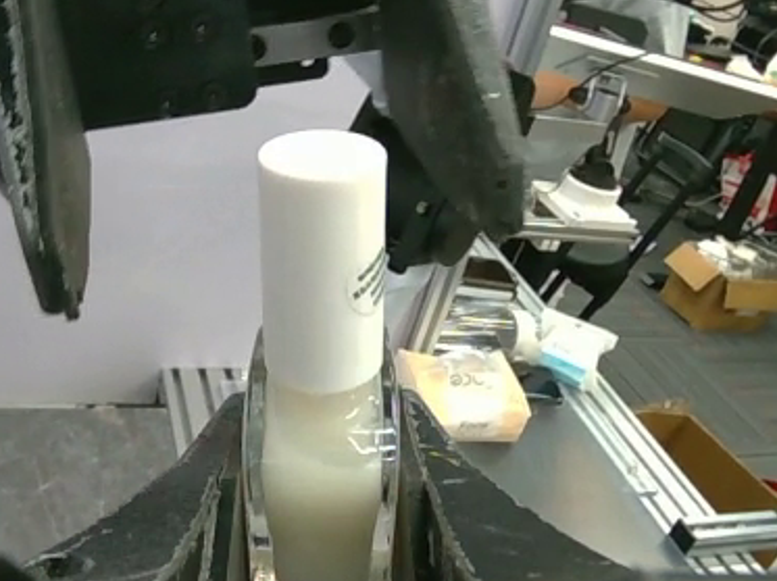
**In this picture, how far from the camera is the white cap at pixel (319,175)? [millimetres]**
92 millimetres.

